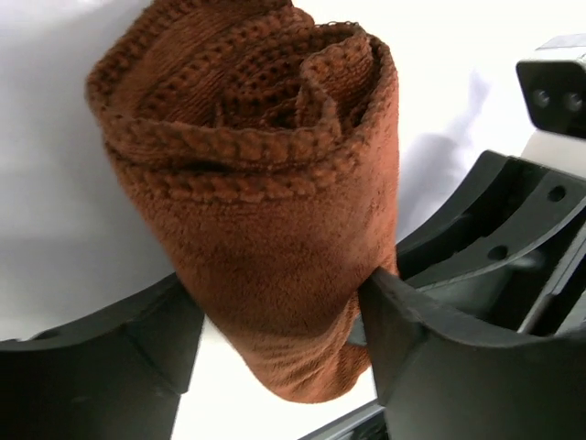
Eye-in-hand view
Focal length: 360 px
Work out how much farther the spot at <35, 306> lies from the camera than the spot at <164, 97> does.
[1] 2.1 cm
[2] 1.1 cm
1
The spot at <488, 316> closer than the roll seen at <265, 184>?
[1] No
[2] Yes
1
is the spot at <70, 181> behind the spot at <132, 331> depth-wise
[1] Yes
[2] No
1
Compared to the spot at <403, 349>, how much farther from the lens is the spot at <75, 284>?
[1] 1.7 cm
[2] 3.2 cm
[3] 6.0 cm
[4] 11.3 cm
2
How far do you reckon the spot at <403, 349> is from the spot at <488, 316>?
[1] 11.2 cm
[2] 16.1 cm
1
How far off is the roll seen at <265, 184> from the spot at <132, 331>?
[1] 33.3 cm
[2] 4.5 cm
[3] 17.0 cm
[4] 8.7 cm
2
